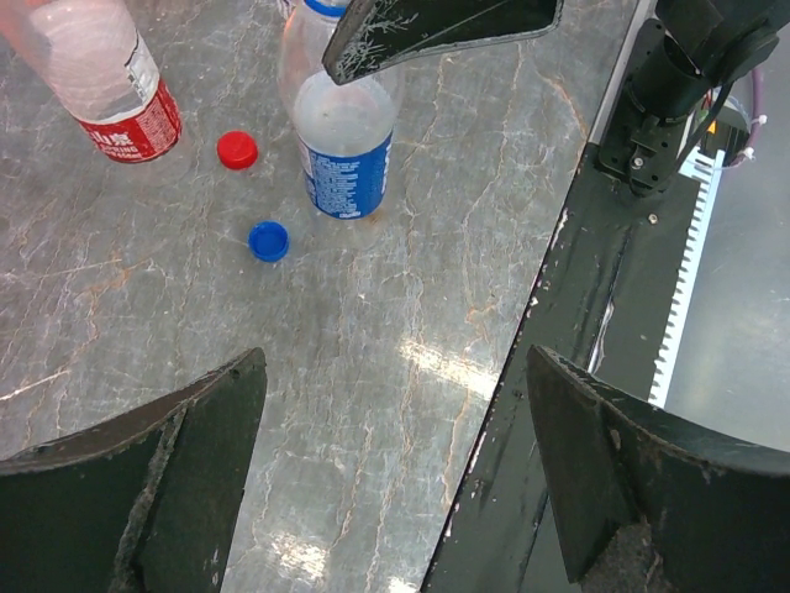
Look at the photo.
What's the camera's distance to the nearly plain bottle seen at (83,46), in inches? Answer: 10.0 in
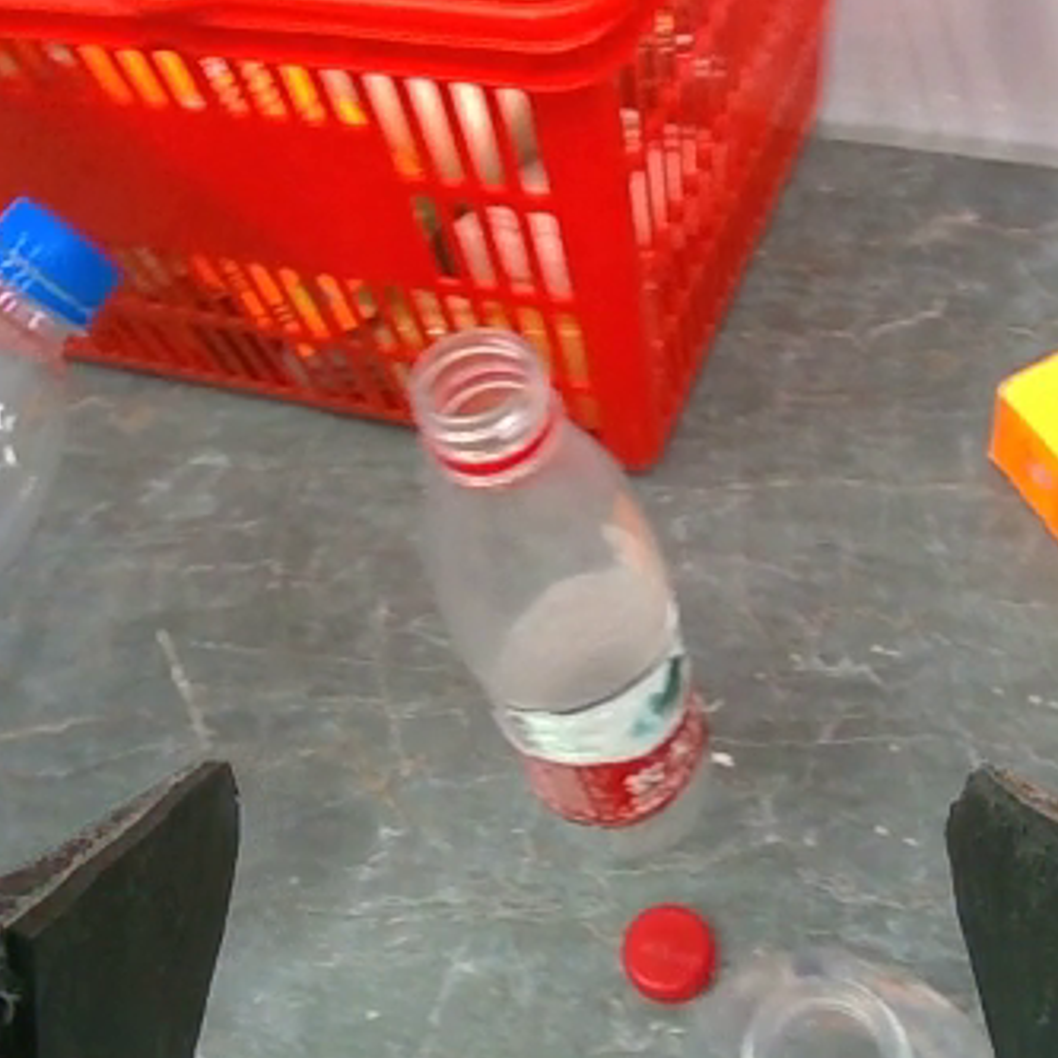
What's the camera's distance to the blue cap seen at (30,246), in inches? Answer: 11.8 in
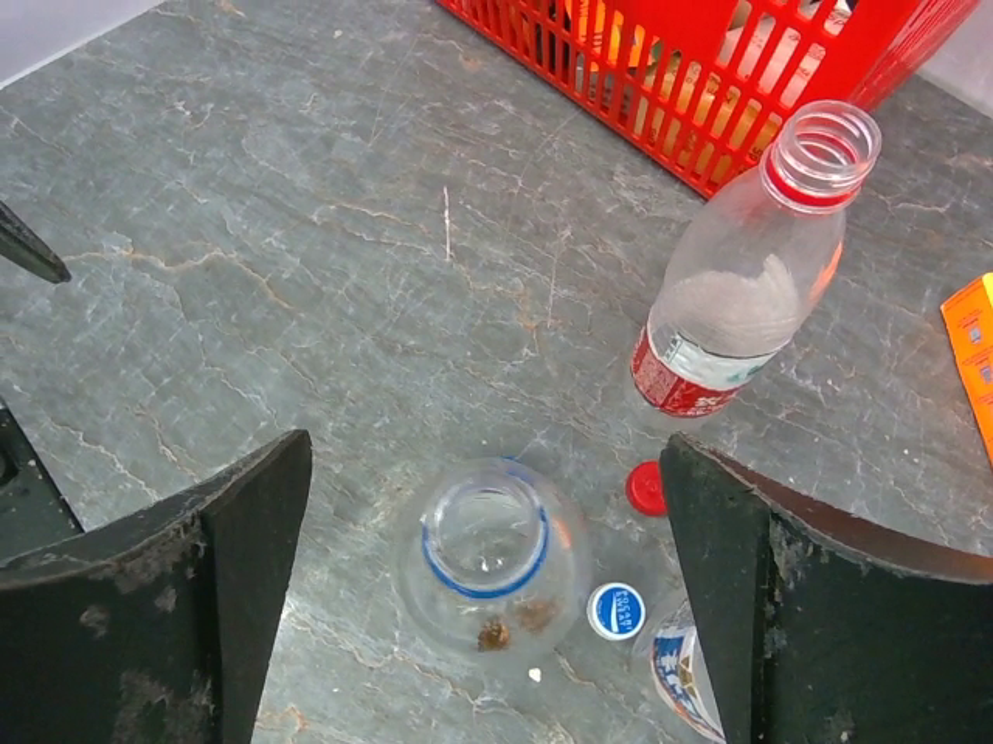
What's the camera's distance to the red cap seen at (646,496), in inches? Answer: 14.1 in
